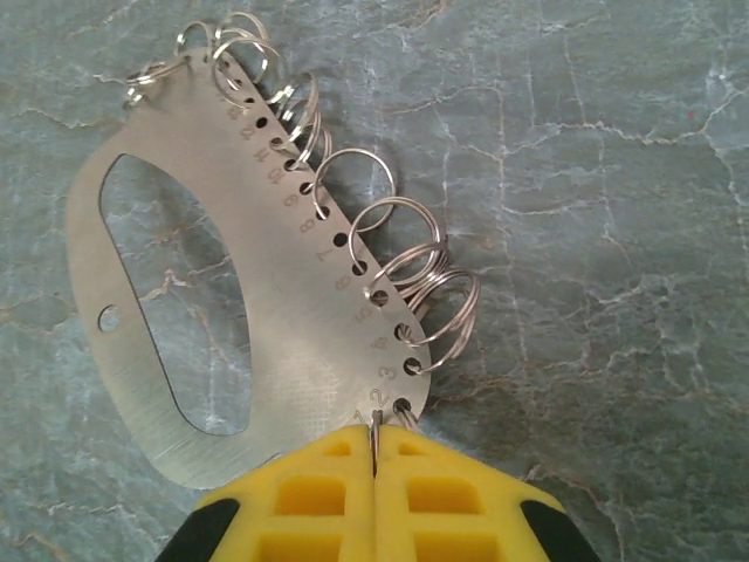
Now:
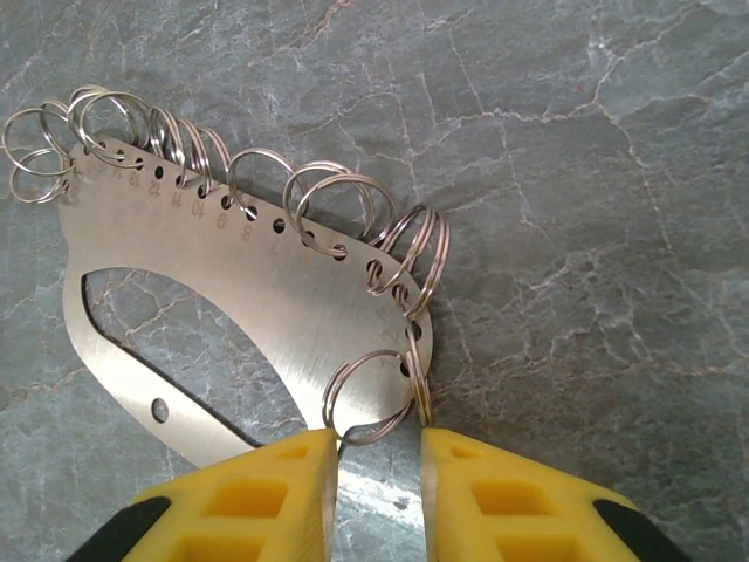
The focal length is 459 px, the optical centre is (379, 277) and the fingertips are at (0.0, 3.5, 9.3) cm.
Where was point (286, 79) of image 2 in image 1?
[389, 56]
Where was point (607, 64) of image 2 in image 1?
[724, 97]
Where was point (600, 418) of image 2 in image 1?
[645, 437]
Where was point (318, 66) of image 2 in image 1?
[425, 49]
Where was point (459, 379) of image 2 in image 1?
[510, 375]
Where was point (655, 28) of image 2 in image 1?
out of view
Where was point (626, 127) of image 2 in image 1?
[731, 162]
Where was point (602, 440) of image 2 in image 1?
[642, 458]
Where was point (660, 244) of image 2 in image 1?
[741, 282]
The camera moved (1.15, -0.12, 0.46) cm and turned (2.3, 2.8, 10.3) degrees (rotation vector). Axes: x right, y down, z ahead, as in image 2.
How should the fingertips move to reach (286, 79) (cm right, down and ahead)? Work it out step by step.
Match in image 1: (389, 56)
Lens distortion: small
With the camera's turn undone = (389, 56) rotated by (-2.3, -2.8, -10.3) degrees = (329, 81)
Disparity in x = 329 - 286 = 43 px
Pixels from centre = 329 - 379 = -50 px
Depth = (focal length · move right - pixels from centre · move ahead) / disparity = (459 · 1.15 - (-50) · 0.46) / 43 = (527.85 - (-23)) / 43 = 550.85 / 43 = 12.8 cm
Right of the camera = (x - centre x) · depth / focal length = (286 - 379) · 12.8 / 459 = -2.6 cm
Down from the camera = (y - centre y) · depth / focal length = (79 - 277) · 12.8 / 459 = -5.5 cm
Offset = (right, down, depth) - fingertips = (-2.6, -5.5, 12.8) - (0.0, 3.5, 9.3) = (-2.6, -9.0, 3.5) cm
Is that point where the fingertips would close? no
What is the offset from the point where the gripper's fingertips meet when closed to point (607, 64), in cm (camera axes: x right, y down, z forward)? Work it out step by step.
Match in image 1: (724, 97)
Lens distortion: small
With the camera's turn undone = (724, 97) rotated by (-2.3, -2.8, -10.3) degrees = (651, 70)
Disparity in x = 651 - 607 = 44 px
Pixels from centre = 651 - 379 = 272 px
Depth = (focal length · move right - pixels from centre · move ahead) / disparity = (459 · 1.15 - 272 · 0.46) / 44 = (527.85 - 125.12) / 44 = 402.73 / 44 = 9.2 cm
Right of the camera = (x - centre x) · depth / focal length = (607 - 379) · 9.2 / 459 = 4.6 cm
Down from the camera = (y - centre y) · depth / focal length = (64 - 277) · 9.2 / 459 = -4.3 cm
Offset = (right, down, depth) - fingertips = (4.6, -4.3, 9.2) - (0.0, 3.5, 9.3) = (4.6, -7.8, -0.1) cm
Is that point where the fingertips would close? no
